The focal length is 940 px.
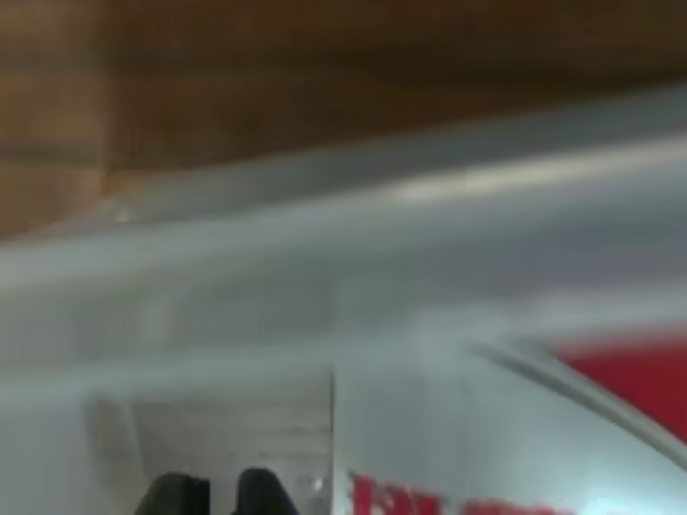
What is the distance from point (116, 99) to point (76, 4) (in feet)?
0.05

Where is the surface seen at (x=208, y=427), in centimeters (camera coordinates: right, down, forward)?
(-2.0, 2.4, 13.6)

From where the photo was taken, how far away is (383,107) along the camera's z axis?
5.13 inches

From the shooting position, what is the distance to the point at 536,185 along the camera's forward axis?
130 mm

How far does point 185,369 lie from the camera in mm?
136

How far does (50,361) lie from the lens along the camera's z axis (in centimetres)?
13.9

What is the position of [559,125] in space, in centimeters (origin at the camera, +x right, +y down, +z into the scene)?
(2.8, -1.8, 12.9)

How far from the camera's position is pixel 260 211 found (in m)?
0.14

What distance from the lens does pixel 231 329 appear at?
0.14m

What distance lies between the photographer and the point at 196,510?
87 mm

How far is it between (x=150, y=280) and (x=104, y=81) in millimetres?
30

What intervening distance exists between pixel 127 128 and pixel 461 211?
0.05 metres

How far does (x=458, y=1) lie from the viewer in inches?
4.97

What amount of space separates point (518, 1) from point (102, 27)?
5.8 centimetres

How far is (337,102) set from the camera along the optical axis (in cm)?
13.1

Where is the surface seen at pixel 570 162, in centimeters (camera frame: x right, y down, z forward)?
(2.9, -1.3, 12.9)

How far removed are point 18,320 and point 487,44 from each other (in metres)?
0.08

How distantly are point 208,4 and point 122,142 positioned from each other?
24 millimetres
